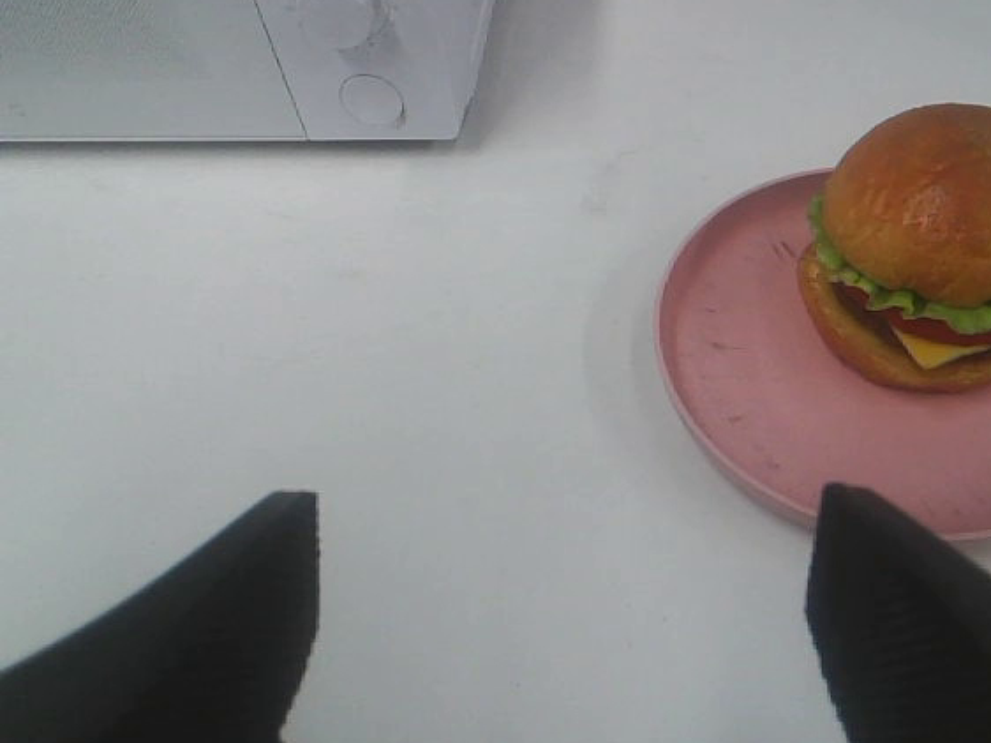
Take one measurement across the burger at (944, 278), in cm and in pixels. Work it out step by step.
True size ≈ 12.1 cm
Edges: (944, 105), (944, 390)
Size in pixels = 390 - 105 = 285 px
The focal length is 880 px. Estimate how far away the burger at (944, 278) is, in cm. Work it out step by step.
Depth = focal length · true size / size in pixels = 880 · 12.1 / 285 = 37.4 cm
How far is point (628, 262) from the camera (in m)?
0.464
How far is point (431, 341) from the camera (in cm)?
43.8
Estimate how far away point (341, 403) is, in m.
0.416
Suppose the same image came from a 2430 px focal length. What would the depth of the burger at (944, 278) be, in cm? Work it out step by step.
Depth = focal length · true size / size in pixels = 2430 · 12.1 / 285 = 103.2 cm
